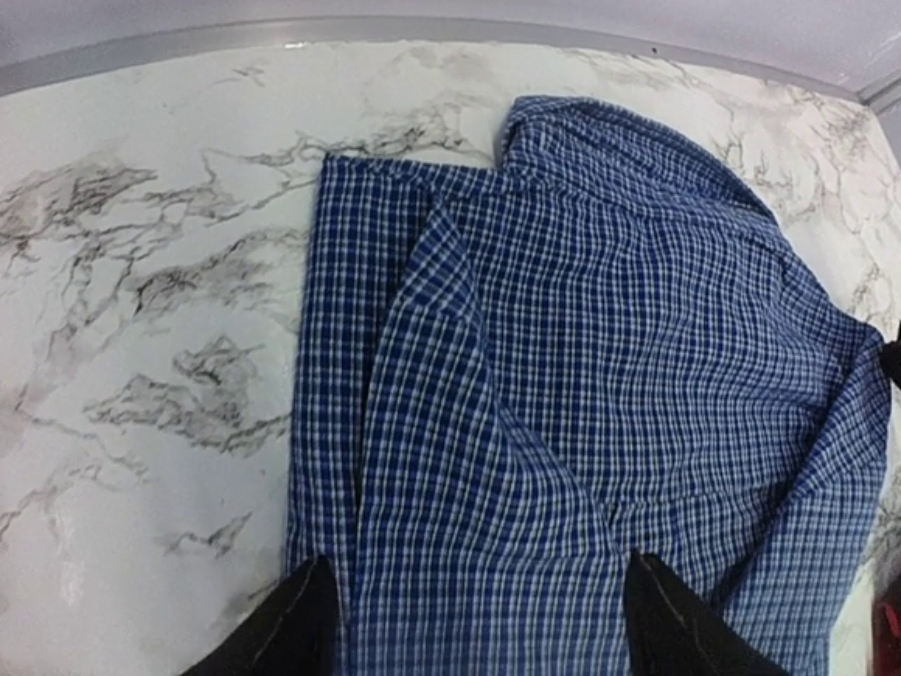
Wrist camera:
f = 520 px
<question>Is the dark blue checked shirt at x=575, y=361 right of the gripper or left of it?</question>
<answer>Right.</answer>
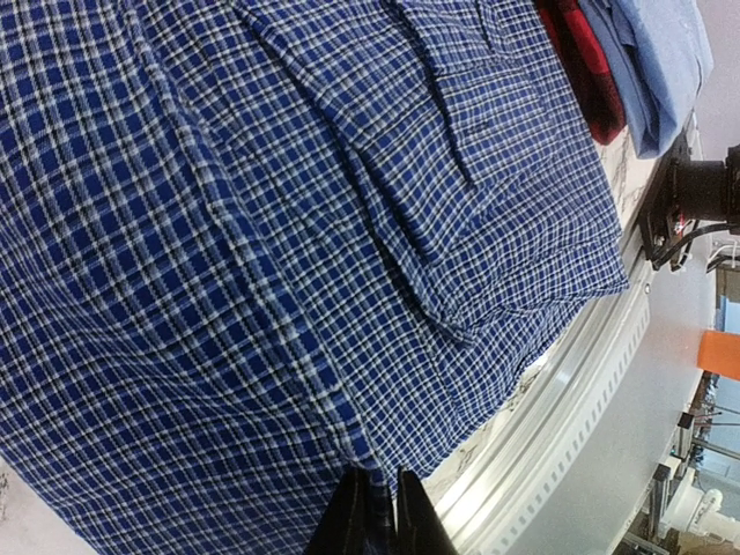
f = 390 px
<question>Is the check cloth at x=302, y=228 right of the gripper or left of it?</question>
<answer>Left.</answer>
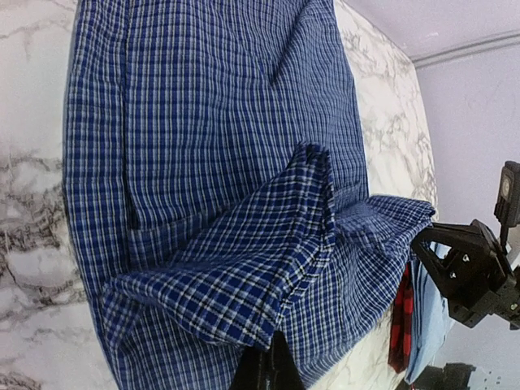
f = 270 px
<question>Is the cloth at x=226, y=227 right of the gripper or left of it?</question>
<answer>Left.</answer>
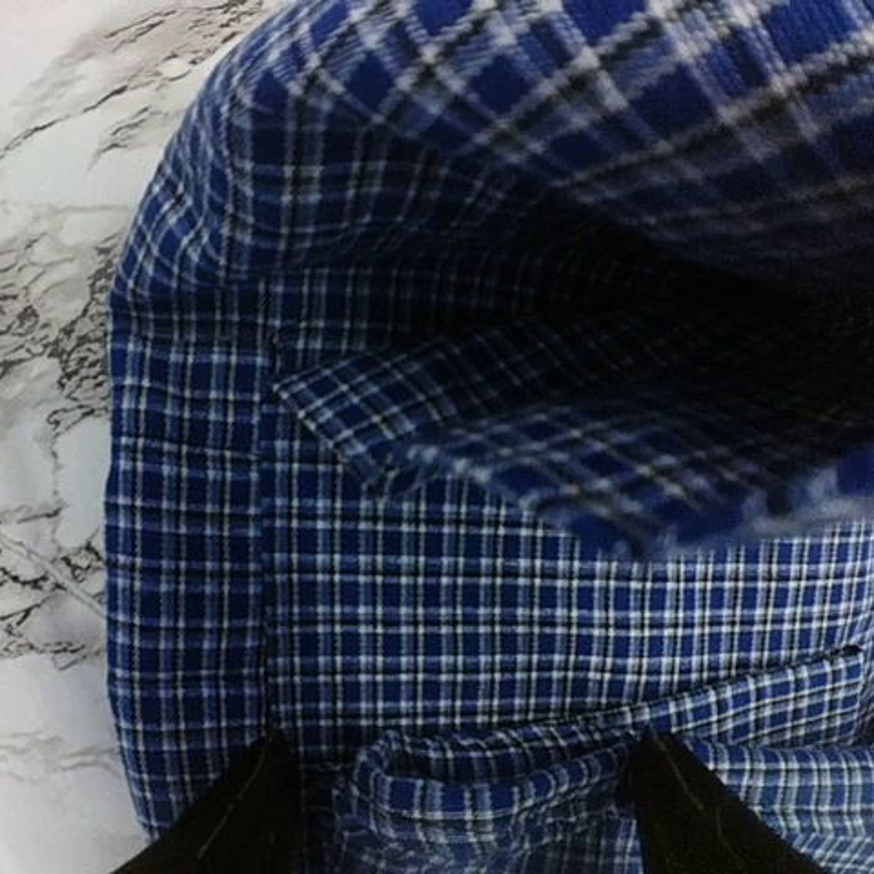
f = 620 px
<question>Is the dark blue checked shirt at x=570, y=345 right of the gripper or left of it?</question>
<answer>Right.</answer>
